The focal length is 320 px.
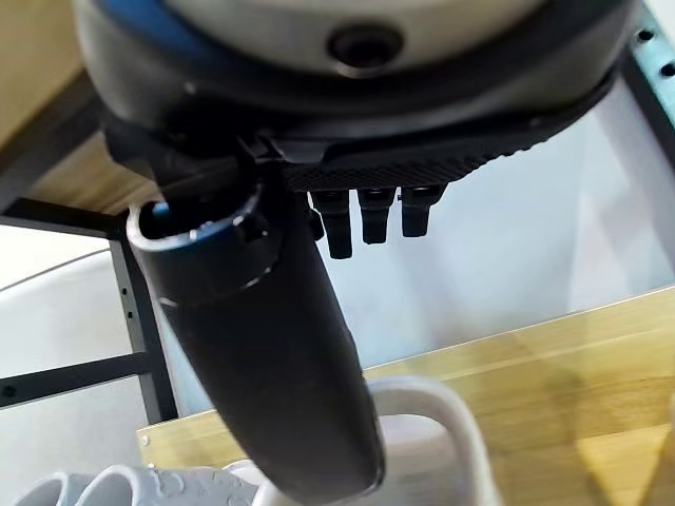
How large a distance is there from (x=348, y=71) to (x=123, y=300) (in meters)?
0.550

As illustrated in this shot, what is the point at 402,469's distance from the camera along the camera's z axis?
184mm

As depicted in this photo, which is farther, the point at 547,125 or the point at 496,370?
the point at 496,370

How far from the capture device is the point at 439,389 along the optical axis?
16.3 cm

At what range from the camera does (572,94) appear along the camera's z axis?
0.157 feet

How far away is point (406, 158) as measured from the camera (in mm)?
60

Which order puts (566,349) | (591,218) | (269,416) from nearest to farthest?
(269,416) < (566,349) < (591,218)

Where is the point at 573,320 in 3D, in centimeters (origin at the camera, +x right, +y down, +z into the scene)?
(14.5, 3.6, 19.6)

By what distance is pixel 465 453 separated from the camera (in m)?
0.167

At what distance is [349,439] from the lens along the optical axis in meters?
0.081

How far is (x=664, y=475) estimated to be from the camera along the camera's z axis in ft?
0.541

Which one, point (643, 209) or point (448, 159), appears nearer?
point (448, 159)

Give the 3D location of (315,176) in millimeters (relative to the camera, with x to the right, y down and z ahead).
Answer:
(-4, -18, 67)

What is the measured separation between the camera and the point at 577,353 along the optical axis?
0.191 metres

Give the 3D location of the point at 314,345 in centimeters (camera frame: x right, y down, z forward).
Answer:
(-0.5, 1.8, 6.9)

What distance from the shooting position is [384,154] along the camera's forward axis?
5.8cm

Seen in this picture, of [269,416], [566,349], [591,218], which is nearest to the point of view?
[269,416]

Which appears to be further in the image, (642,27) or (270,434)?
(642,27)

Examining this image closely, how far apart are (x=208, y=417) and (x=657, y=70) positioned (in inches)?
19.13

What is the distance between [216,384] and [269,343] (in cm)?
1.6
